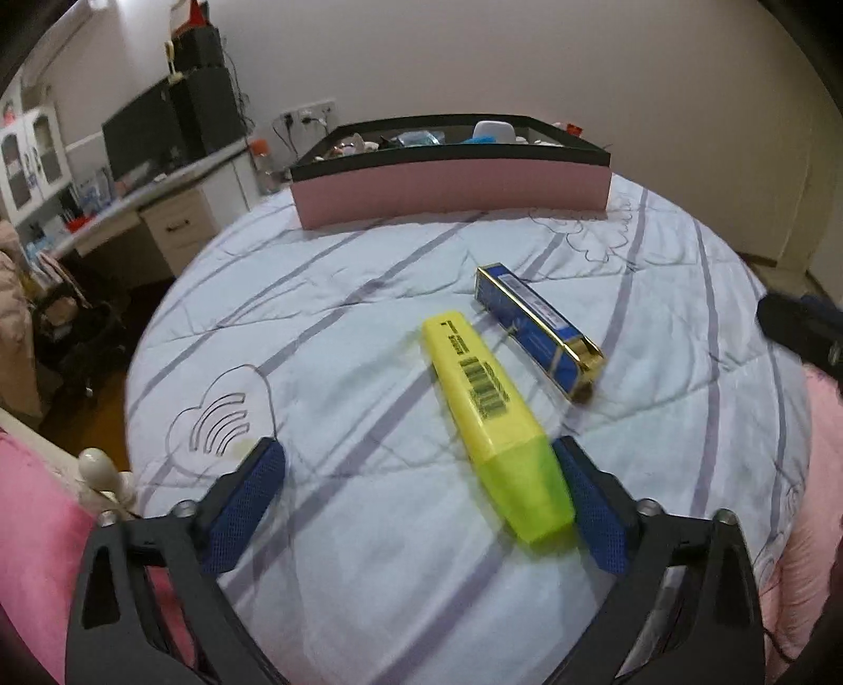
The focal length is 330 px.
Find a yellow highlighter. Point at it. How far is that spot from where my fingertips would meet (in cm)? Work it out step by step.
Where the fingertips would meet: pixel (412, 431), depth ≈ 13.1 cm
Yellow highlighter: pixel (516, 467), depth ≈ 9.2 cm
Forward = object depth − fingertip depth = 9.2 − 13.1 = -3.9 cm
Right of the fingertips ≈ 3.2 cm
Down from the fingertips ≈ 0.2 cm
Straight-line distance = √(forward² + right² + down²) = √((-3.9)² + 3.2² + 0.2²) = 5.0 cm
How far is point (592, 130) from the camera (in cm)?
107.6
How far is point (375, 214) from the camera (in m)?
0.256
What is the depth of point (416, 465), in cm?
10.9
